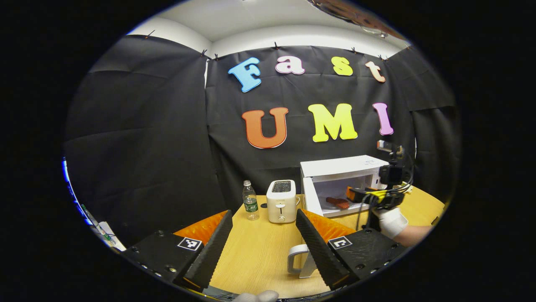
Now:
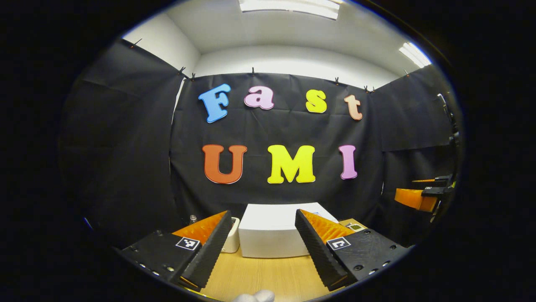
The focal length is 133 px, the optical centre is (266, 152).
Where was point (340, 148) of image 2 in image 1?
[374, 105]
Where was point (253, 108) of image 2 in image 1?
[286, 74]
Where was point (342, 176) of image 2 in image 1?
[381, 132]
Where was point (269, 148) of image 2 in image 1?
[310, 108]
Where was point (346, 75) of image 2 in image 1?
[360, 45]
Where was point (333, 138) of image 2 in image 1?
[365, 97]
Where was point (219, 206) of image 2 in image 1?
[265, 173]
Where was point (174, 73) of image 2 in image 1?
[197, 55]
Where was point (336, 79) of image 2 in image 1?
[353, 48]
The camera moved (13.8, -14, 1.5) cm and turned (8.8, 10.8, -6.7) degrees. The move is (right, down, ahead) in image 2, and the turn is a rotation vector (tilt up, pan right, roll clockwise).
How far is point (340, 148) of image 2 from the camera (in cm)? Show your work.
Match in image 1: (374, 105)
Lens distortion: too large to triangulate
Estimated depth: about 89.2 cm
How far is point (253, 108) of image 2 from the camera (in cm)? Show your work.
Match in image 1: (286, 74)
Lens distortion: too large to triangulate
Estimated depth: about 90.3 cm
